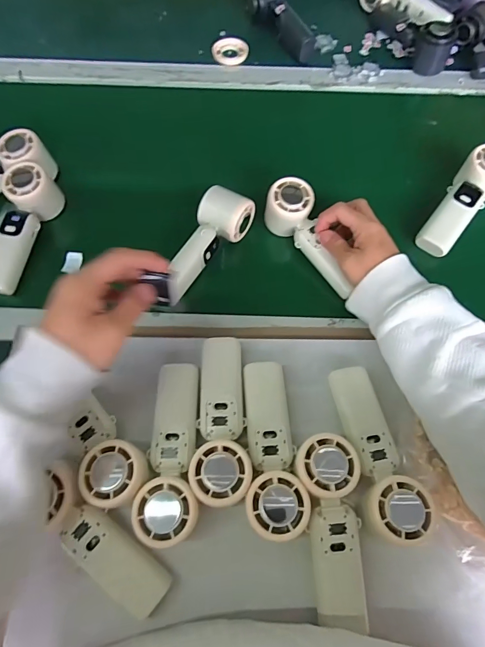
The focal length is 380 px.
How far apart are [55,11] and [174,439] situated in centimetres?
76.3

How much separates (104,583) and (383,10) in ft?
2.98

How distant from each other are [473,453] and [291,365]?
0.617 ft

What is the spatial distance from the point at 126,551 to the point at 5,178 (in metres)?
0.45

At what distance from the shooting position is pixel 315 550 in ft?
1.09

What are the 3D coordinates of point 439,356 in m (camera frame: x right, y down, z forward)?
(0.188, 0.031, 0.359)

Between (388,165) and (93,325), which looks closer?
(93,325)

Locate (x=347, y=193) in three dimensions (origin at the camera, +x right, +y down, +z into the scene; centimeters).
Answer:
(22.4, -27.9, 80.7)

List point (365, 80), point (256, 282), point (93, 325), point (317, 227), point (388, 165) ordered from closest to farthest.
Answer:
point (93, 325) < point (317, 227) < point (256, 282) < point (365, 80) < point (388, 165)

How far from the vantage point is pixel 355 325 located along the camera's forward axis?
447 mm

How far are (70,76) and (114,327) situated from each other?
1.725 ft

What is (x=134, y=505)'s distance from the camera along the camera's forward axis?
1.065 ft

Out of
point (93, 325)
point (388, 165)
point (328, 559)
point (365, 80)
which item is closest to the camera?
point (93, 325)

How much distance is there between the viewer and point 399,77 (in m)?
0.60

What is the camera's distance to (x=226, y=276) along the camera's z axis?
0.53 m

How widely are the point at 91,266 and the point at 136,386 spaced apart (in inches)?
6.10

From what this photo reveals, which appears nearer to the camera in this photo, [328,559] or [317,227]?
[328,559]

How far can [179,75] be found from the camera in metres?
0.61

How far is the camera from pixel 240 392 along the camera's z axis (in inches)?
15.40

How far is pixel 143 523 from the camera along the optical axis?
32.1 cm

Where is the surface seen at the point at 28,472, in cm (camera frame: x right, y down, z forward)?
(-15.5, 10.8, 27.4)

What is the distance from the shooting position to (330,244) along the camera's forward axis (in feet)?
1.46

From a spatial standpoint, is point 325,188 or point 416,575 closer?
point 416,575
